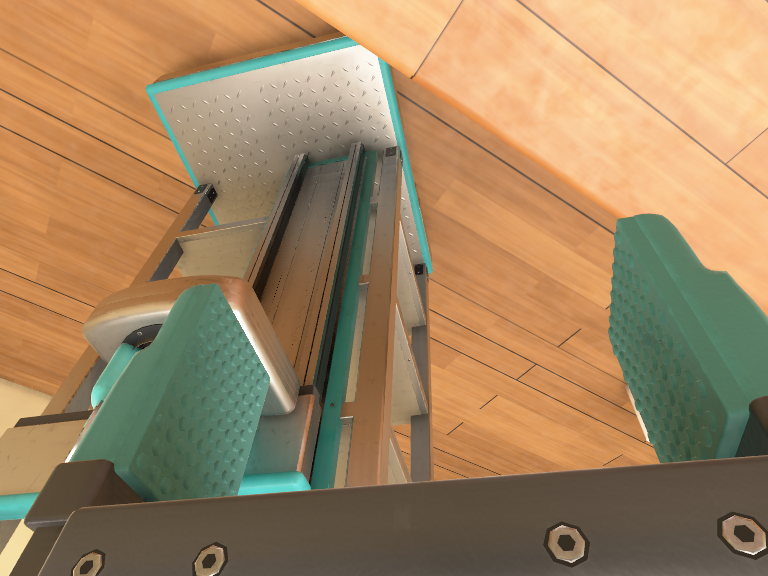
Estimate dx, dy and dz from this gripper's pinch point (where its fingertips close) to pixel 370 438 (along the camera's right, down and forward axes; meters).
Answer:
(-0.024, 0.169, 0.458)

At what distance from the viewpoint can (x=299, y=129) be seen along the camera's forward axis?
1193mm

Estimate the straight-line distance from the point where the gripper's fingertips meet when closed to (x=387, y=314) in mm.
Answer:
619

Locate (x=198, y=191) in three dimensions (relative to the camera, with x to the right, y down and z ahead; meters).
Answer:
(-0.462, -0.240, 1.262)

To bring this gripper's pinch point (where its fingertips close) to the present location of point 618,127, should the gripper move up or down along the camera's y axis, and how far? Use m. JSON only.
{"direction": "up", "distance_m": 0.191}

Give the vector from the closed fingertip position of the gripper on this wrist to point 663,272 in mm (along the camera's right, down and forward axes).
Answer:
(44, -9, -36)

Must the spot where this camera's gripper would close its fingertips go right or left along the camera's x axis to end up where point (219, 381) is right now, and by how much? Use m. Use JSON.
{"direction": "left", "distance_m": 0.048}

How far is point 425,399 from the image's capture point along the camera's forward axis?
1021 millimetres

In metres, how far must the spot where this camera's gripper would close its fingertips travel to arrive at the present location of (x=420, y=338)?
1.08

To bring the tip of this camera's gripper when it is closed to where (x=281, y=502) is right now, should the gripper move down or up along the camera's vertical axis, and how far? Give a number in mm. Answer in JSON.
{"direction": "down", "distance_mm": 23}

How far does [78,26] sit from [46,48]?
0.11 m

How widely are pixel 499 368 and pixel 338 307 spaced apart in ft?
4.09

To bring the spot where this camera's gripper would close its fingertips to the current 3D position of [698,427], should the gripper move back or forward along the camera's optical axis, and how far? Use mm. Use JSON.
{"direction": "back", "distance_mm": 49}

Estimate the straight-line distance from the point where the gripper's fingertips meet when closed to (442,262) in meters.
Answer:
1.48

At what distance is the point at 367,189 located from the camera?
3.470 ft

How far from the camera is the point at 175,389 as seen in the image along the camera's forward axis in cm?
10.4

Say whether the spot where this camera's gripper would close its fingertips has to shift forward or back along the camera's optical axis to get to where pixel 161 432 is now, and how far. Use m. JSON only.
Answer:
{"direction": "back", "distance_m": 0.033}

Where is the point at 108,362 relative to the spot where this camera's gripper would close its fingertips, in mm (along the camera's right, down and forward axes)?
(-286, 69, 379)

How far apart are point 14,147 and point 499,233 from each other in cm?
139.8

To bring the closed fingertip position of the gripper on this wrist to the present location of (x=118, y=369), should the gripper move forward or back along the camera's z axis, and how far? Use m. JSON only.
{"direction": "forward", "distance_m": 0.334}
